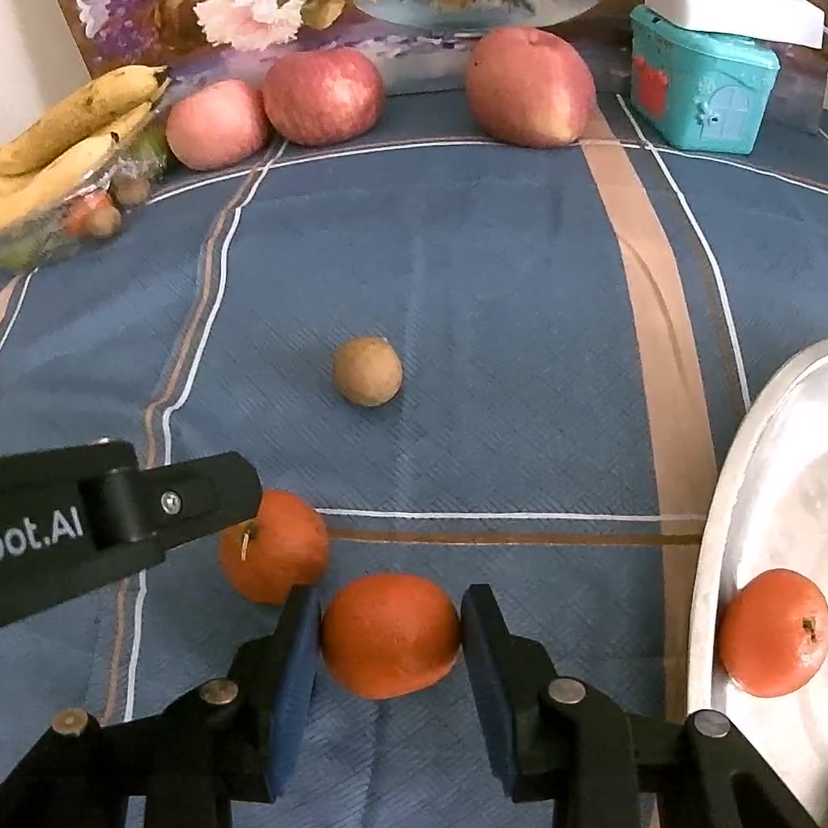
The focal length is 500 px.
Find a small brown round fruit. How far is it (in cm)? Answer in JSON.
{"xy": [366, 371], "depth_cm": 17.8}
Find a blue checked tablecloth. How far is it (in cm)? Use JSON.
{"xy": [510, 280], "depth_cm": 20.2}
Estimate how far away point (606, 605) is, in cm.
15.0
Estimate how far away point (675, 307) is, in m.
0.18
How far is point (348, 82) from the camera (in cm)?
23.9
